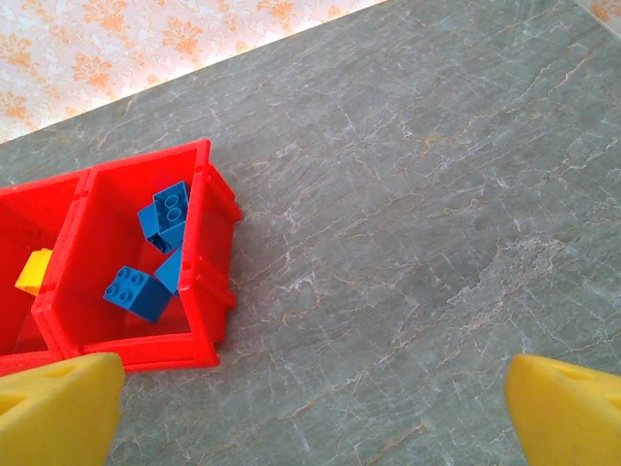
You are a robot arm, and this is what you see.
Estimate the left/right move needed to align the gripper with the blue brick near (134, 291). (in centimetres)
left by 14.8 cm
Along the approach axis only, how far from the fingertips to the blue brick near (134, 291), in centimetres?
approximately 18.7 cm
